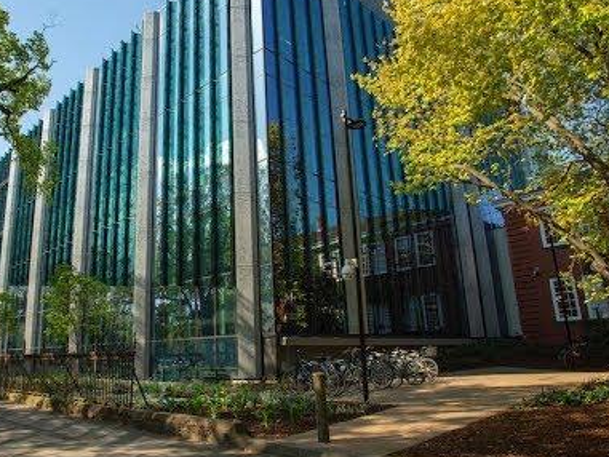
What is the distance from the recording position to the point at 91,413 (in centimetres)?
1256

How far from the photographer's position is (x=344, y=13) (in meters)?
29.6

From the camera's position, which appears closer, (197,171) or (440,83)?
(440,83)

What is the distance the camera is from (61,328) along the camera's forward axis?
21.6m

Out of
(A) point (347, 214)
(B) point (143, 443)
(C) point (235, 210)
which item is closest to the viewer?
(B) point (143, 443)

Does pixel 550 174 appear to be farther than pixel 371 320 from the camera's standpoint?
No

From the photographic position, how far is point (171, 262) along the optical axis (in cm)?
2407

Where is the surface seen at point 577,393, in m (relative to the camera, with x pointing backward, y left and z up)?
(-10.93, -5.15, -3.17)

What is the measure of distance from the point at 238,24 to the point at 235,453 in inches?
773

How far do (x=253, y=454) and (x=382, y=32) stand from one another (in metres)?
29.5

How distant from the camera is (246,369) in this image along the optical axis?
1959 cm

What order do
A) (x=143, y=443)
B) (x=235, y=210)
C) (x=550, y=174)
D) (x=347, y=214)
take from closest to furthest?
(x=143, y=443) → (x=550, y=174) → (x=235, y=210) → (x=347, y=214)

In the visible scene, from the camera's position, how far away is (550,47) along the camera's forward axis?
10540 mm

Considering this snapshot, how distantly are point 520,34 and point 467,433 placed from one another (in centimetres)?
775

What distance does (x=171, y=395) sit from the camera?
1342cm

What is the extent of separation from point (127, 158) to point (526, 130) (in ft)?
70.3

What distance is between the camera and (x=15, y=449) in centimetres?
850

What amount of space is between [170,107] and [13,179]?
24079mm

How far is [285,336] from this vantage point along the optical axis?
65.9ft

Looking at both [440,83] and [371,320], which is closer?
[440,83]

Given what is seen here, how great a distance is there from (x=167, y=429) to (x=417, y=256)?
22.2m

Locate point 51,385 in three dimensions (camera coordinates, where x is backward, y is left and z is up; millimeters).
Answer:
(-16037, 8128, -5078)

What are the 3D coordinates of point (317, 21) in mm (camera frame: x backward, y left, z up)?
(-26728, -534, 10317)
